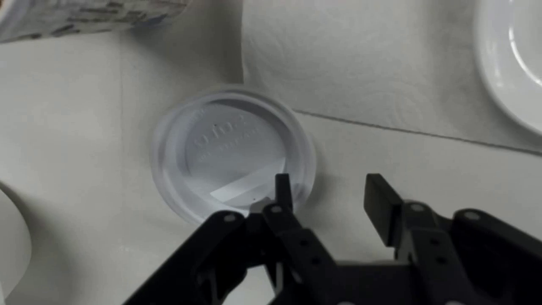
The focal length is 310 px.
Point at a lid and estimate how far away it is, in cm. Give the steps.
Position in the image: (230, 139)
Edges: (151, 163), (311, 142)
Span in the image = √((311 − 151)² + (163 − 142)²) = 161 px
True span ≈ 9.5 cm
Depth = focal length × true span ÷ span in the image = 310 × 9.5 ÷ 161 = 18.3 cm
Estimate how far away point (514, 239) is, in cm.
10.4
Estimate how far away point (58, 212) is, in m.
0.245
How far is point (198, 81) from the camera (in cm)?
18.6
